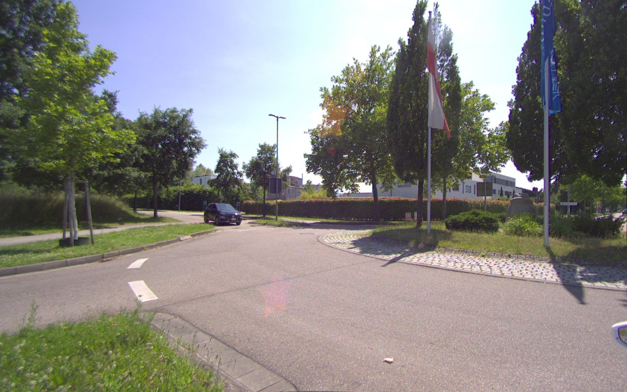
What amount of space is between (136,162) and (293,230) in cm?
1753

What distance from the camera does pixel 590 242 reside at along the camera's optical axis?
8.98 m

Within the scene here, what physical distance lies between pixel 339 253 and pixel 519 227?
673 centimetres

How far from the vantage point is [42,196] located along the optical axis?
21.6 meters

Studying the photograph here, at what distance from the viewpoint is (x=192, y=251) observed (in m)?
9.35

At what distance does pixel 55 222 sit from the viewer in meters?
19.8

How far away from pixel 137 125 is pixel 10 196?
32.9 feet

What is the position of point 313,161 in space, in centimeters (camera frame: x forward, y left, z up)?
(2910, 17, 323)

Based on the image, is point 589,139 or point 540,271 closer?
point 540,271

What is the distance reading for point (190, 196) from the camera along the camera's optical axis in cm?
5976

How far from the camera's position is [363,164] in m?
28.2

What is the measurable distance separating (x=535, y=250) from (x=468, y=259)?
6.69 ft

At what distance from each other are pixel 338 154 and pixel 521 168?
14.0 meters

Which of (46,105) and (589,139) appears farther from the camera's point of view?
(589,139)

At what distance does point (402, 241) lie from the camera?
10506 mm

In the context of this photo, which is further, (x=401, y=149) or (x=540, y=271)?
(x=401, y=149)

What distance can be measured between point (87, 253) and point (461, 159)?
27668mm

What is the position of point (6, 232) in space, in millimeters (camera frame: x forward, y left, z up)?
(14596, 14066, -1476)

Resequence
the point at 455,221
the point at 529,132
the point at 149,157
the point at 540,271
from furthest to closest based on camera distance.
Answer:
the point at 149,157
the point at 529,132
the point at 455,221
the point at 540,271

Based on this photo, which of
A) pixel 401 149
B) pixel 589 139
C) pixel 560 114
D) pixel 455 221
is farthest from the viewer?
pixel 401 149

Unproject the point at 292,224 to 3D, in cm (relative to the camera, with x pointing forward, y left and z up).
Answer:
(2170, 158, -167)

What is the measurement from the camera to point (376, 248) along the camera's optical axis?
9373 mm

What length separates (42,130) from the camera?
9755mm
